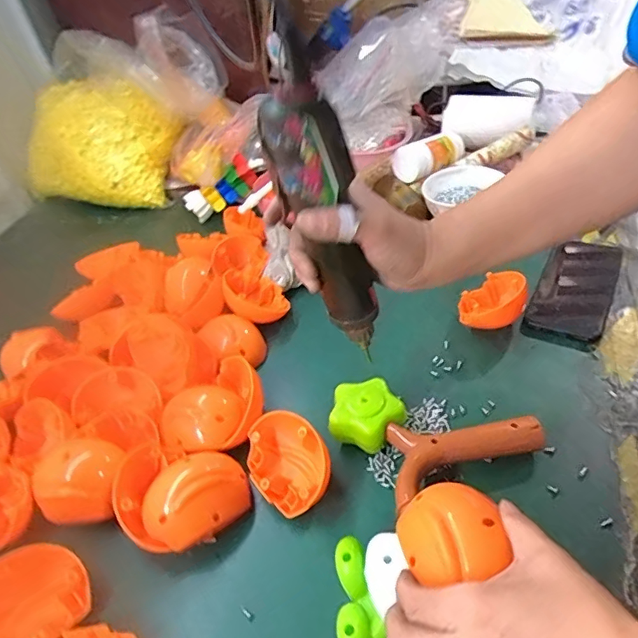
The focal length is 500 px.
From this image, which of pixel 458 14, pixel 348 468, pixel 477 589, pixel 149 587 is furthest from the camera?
pixel 458 14

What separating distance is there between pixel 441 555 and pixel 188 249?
52.1 cm

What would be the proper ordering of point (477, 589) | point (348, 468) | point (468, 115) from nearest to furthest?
1. point (477, 589)
2. point (348, 468)
3. point (468, 115)

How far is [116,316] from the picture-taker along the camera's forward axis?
604mm

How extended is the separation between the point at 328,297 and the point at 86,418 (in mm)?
292

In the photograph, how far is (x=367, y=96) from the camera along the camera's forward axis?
2.361ft

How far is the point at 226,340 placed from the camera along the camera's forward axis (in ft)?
1.876

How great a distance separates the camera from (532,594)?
25.2cm

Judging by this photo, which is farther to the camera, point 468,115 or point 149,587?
point 468,115

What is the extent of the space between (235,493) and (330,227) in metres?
0.238

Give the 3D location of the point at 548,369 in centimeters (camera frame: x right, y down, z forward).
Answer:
(23.2, 5.1, 50.7)

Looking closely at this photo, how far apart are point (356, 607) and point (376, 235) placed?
24.6 cm

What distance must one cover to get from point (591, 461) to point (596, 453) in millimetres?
11

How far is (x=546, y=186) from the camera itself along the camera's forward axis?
343 mm

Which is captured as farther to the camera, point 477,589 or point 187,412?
point 187,412

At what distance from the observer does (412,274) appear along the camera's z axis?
35.6 centimetres

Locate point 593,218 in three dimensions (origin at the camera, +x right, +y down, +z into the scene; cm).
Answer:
(19.4, -7.1, 35.4)

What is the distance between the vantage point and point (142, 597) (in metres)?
0.387

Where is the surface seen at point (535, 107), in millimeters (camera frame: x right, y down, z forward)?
(351, -343, 814)

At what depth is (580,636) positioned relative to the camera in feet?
0.755

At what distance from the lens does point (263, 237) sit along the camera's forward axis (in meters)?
0.714

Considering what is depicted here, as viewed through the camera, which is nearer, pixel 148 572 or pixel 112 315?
pixel 148 572

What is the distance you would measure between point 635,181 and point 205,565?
43.2 centimetres
